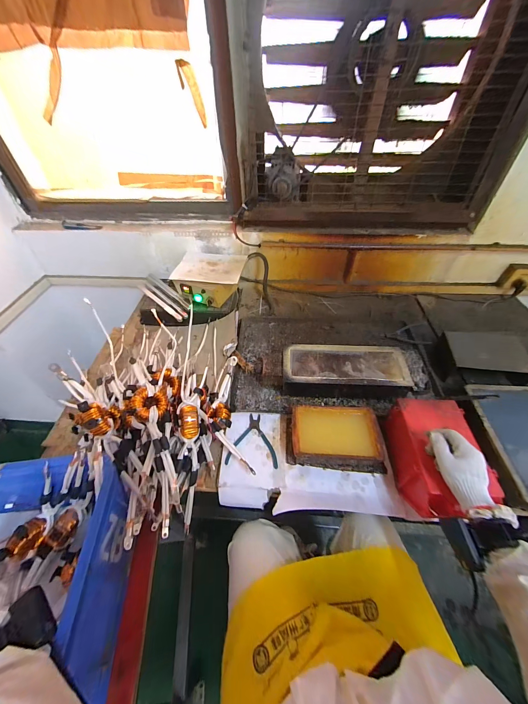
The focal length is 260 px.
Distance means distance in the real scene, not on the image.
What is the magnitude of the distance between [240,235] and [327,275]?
1.303 ft

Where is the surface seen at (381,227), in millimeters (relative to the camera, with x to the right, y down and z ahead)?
(449, -474, 994)

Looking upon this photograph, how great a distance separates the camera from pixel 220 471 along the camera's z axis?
2.057 ft

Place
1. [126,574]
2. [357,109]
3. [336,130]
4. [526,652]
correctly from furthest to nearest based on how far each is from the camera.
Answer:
[336,130] > [357,109] > [126,574] > [526,652]

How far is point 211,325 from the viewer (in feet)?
3.10

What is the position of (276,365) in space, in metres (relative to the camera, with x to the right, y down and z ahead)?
(0.037, 0.040, 0.749)

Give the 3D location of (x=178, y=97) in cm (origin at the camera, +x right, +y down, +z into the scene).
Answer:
(-26.4, -78.2, 80.4)

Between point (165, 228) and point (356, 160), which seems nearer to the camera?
point (356, 160)

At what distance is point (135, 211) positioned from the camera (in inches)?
41.94

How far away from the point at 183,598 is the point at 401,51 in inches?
68.56

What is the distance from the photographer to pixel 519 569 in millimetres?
350

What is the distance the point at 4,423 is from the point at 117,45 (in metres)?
1.84

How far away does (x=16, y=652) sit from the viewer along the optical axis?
0.32m

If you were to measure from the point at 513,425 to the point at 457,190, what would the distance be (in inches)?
37.27

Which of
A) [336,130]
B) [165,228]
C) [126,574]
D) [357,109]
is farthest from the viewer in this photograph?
[165,228]

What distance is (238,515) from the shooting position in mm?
875

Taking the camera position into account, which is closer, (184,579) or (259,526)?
(259,526)

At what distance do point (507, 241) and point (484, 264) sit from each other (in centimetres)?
10.0

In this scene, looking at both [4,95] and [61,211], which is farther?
[61,211]

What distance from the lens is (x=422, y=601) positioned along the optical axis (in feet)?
1.57

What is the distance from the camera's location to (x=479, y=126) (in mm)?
805

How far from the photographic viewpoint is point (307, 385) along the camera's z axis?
723mm

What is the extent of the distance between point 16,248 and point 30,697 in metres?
1.39
